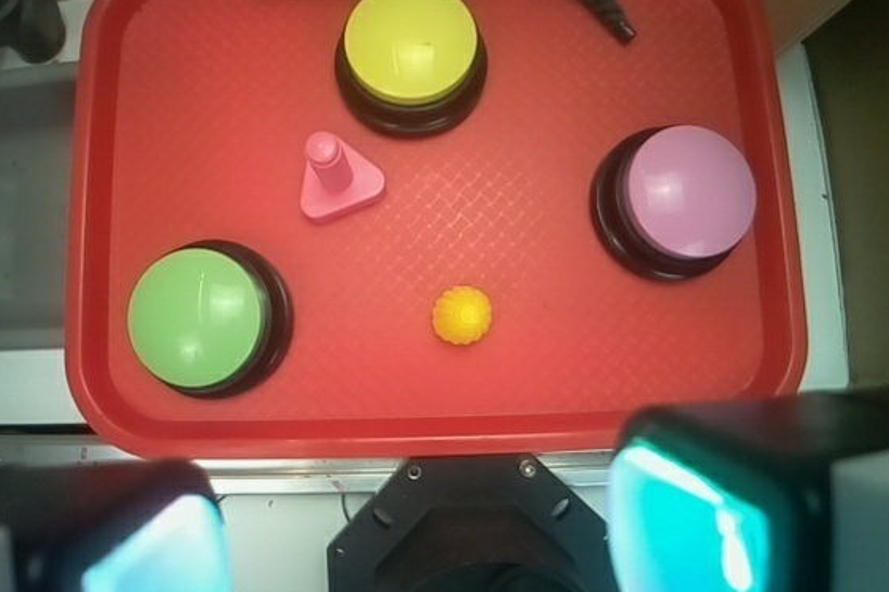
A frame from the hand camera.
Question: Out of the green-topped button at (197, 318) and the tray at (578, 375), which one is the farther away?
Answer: The tray is farther.

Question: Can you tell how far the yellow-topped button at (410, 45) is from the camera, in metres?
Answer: About 0.276 metres.

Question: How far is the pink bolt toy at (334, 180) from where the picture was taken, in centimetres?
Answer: Depth: 28.9 centimetres.

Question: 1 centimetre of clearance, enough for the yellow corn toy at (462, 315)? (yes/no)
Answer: no

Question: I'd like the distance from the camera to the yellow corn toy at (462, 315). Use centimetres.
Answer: 27.7 centimetres or so.

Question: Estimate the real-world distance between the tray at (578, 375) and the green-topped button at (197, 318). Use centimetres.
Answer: Roughly 20.7 centimetres in a straight line.

